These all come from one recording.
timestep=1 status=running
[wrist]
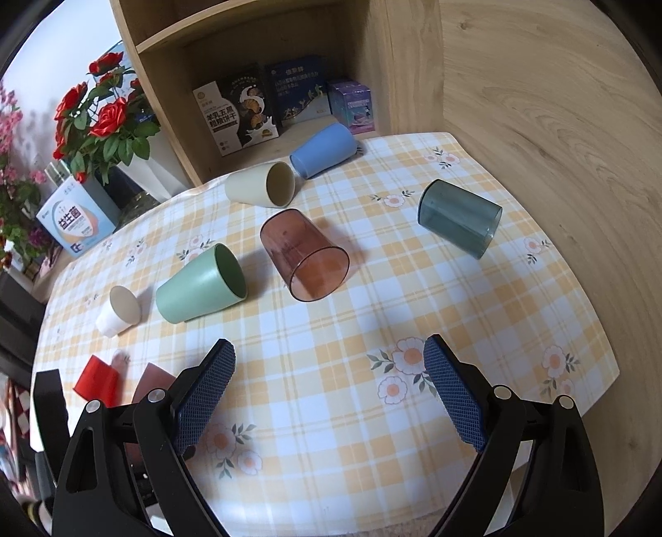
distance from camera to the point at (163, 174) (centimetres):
43.0
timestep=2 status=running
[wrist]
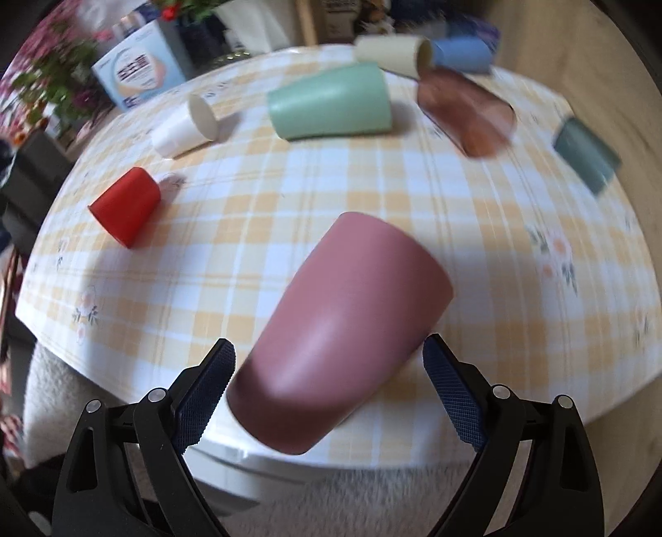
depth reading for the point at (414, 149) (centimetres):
20.9
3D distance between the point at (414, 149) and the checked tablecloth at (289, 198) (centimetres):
12.6
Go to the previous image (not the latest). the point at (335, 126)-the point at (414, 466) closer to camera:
point at (414, 466)
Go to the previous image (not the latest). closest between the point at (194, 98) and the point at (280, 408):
point at (280, 408)
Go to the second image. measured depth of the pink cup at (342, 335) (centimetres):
8.9
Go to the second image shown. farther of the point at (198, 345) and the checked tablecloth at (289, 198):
checked tablecloth at (289, 198)
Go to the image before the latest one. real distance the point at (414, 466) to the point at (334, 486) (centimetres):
7.3
